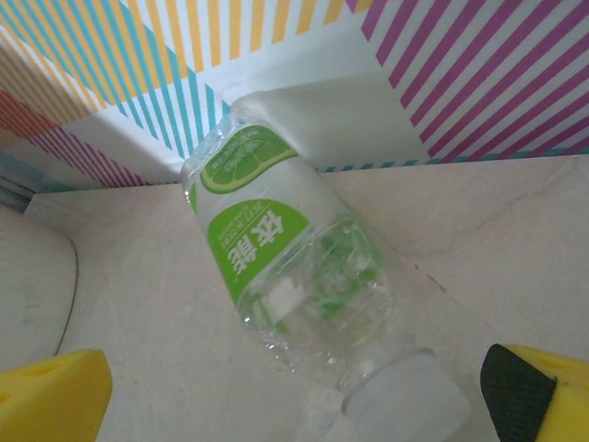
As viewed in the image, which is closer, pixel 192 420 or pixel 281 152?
pixel 281 152

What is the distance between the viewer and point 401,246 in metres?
0.17

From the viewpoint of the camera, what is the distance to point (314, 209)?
0.423ft

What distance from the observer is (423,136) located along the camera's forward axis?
6.85 inches

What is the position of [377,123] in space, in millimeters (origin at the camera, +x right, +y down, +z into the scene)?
(38, -45, 175)

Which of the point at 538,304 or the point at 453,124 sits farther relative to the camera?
the point at 453,124

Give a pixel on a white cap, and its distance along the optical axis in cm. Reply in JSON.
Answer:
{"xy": [409, 401], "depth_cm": 9.8}

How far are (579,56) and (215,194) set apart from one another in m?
0.14

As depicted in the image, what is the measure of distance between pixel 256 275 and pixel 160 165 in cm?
20.8

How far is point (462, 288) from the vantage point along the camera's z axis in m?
0.14

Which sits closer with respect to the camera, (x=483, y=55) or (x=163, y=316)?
(x=483, y=55)

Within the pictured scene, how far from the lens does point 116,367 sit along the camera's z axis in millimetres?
245

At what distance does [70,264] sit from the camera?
1.104 ft

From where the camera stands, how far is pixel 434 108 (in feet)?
0.51

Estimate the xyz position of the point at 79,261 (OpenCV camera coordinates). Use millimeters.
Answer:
(-201, 38, 346)

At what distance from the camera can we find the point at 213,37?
0.16 metres

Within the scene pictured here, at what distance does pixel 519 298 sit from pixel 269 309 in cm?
8.8

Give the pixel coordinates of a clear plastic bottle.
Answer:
(294, 272)

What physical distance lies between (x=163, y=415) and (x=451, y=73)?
217mm
